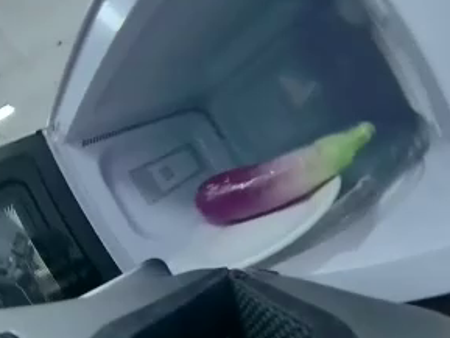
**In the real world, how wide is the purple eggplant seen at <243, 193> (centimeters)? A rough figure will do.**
3 centimeters

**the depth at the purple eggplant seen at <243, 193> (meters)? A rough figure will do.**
0.18 meters

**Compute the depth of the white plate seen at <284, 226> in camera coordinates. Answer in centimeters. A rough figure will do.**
15 centimeters

